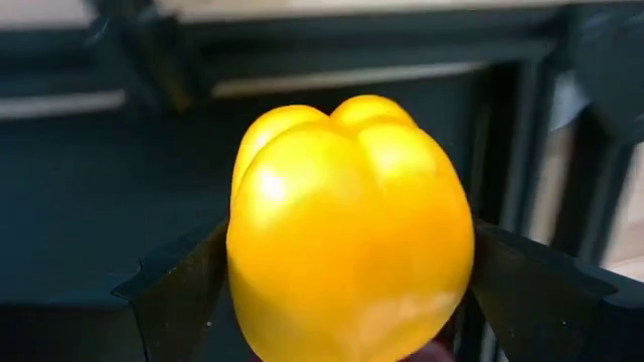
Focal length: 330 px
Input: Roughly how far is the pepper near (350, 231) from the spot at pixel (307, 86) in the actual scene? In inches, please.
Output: 3.1
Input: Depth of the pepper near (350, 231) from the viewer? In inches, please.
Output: 3.2
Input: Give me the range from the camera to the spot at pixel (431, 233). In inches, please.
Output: 3.3
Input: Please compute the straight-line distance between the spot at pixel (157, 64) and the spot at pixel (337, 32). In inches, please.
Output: 2.5
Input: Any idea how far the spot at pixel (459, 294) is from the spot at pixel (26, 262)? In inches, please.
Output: 6.9
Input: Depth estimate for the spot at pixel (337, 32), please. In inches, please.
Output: 4.7
